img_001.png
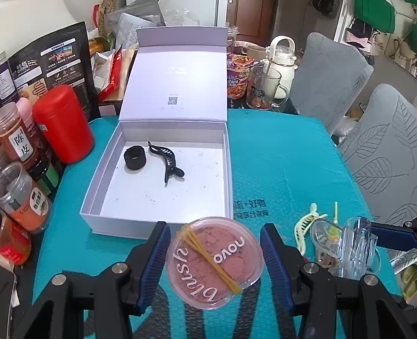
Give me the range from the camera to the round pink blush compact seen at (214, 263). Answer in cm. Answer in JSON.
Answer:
{"answer_cm": 10.3}
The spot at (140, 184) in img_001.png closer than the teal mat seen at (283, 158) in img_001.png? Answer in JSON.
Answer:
{"answer": true}
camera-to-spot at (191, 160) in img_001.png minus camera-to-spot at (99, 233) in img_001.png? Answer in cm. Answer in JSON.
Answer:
{"answer_cm": 11.3}
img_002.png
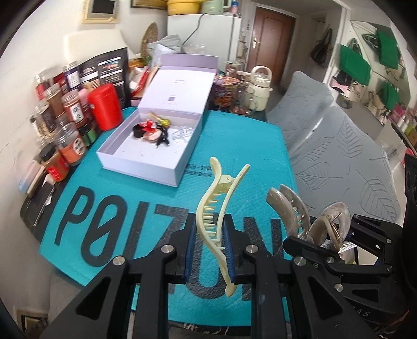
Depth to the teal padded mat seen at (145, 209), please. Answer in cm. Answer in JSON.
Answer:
{"answer_cm": 31.3}
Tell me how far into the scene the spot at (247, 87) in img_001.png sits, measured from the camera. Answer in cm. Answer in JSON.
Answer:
{"answer_cm": 53.6}
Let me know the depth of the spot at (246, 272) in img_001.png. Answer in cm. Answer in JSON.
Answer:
{"answer_cm": 10.6}
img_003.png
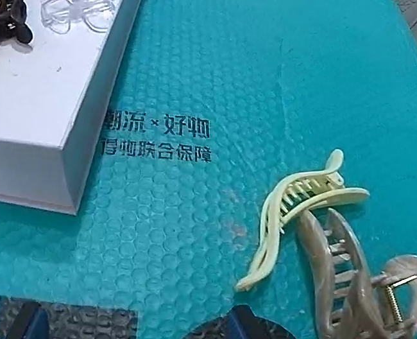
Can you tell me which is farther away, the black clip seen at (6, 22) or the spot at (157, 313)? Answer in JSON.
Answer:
{"answer": "black clip seen at (6, 22)"}
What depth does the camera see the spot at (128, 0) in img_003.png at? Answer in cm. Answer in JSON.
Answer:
{"answer_cm": 24.2}
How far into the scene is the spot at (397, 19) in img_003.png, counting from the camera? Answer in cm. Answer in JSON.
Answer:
{"answer_cm": 36.6}
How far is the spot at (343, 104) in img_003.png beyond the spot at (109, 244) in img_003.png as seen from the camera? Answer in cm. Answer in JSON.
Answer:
{"answer_cm": 9.1}
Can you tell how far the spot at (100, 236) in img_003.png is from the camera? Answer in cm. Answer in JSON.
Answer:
{"answer_cm": 19.7}
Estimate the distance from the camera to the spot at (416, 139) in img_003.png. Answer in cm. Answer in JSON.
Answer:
{"answer_cm": 28.6}
